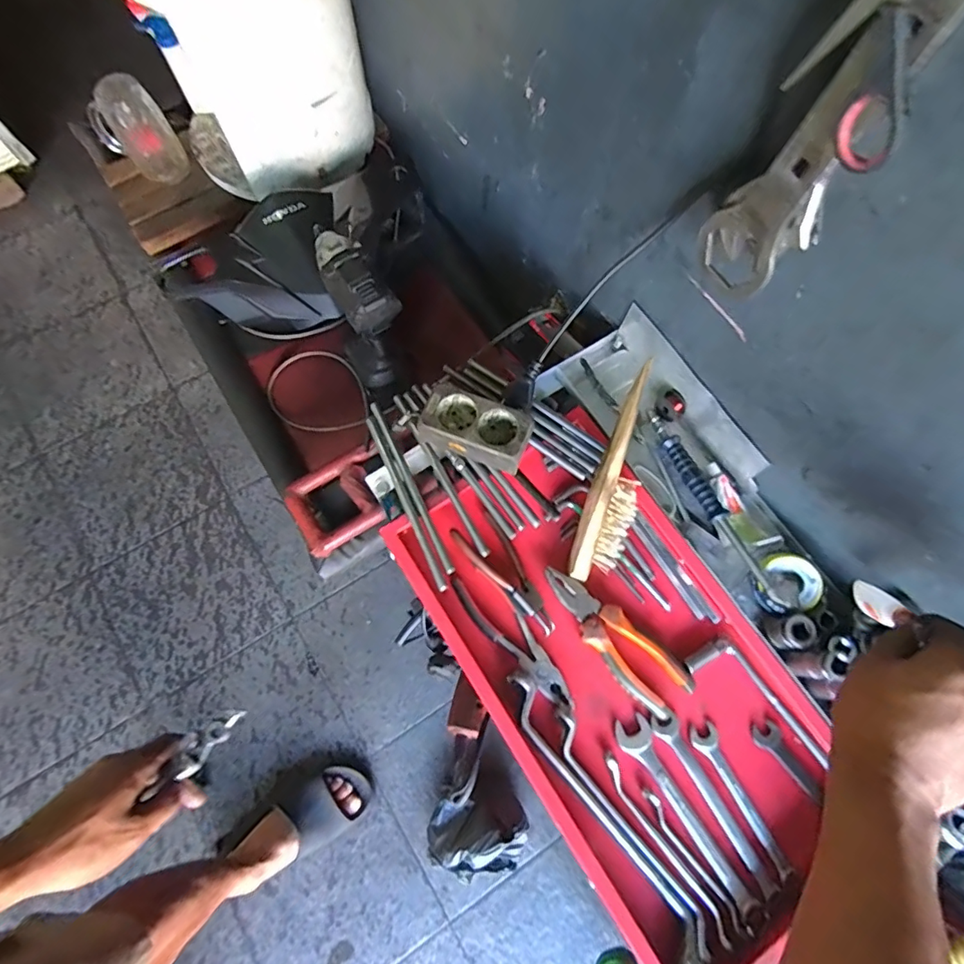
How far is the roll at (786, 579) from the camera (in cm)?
50.3
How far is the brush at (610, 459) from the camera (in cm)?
51.8
